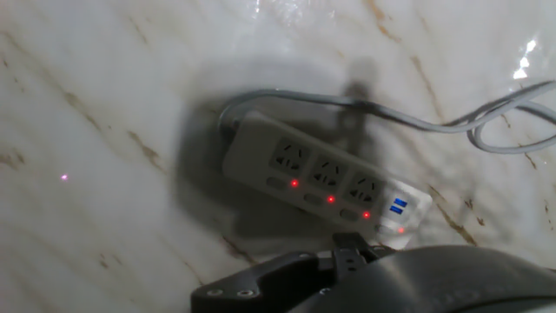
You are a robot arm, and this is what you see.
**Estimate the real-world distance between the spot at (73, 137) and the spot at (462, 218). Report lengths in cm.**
43.4 cm

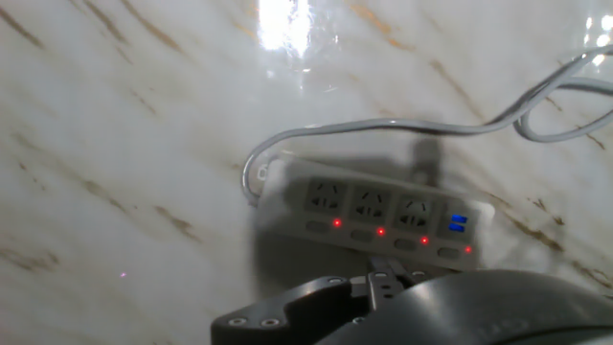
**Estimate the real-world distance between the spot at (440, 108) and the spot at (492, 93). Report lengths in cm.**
5.1 cm

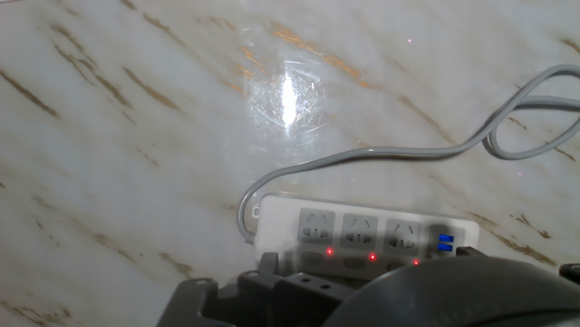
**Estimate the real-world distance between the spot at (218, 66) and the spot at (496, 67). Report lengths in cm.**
28.7 cm

